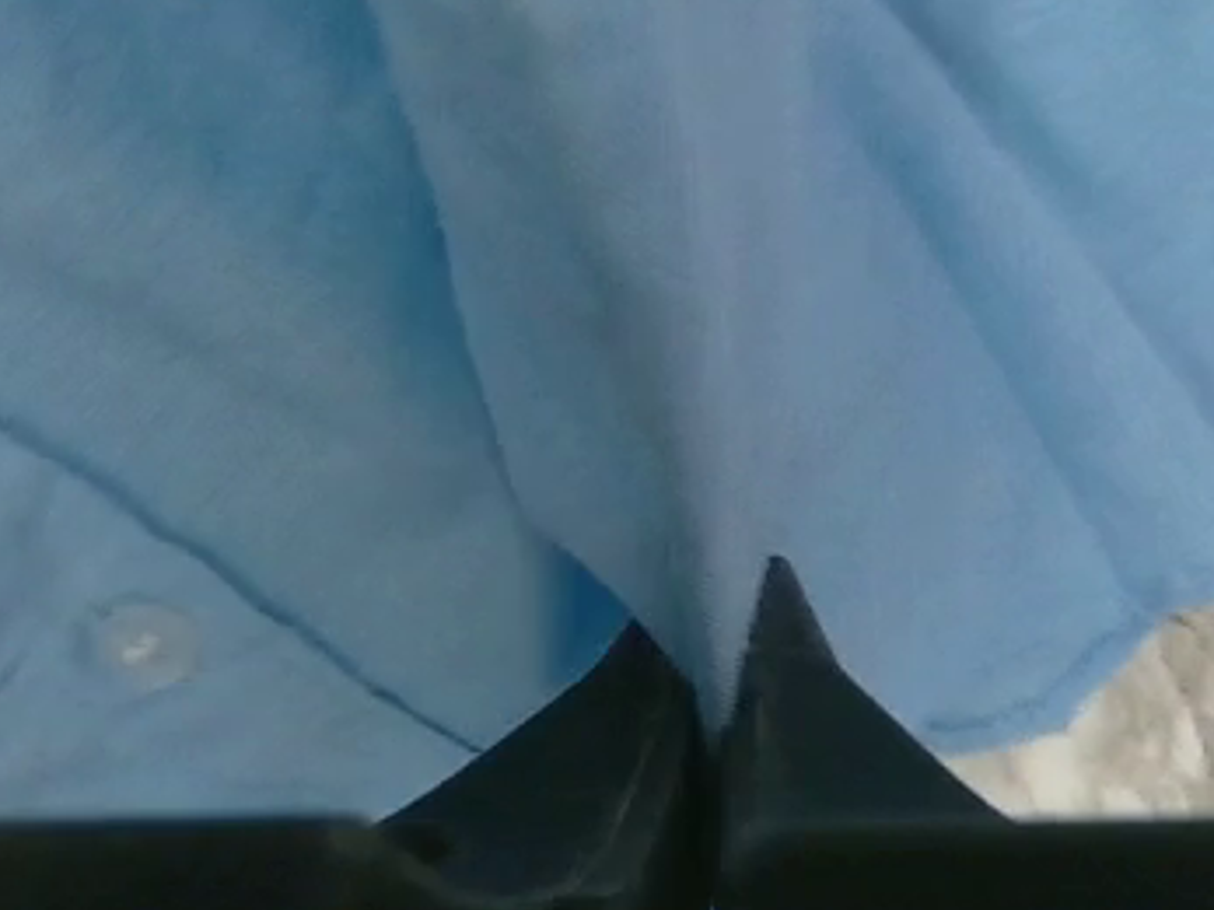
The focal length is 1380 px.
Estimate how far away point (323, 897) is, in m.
0.034
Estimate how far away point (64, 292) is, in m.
0.185
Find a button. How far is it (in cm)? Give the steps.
Location: (131, 638)
Endpoints: (100, 661), (191, 625)
Size in pixels = √((191 - 100)² + (661 - 625)²) = 98 px
Actual size ≈ 1.2 cm
Depth = focal length × actual size / size in pixels = 1380 × 1.2 / 98 = 16.9 cm
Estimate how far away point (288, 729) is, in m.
0.194
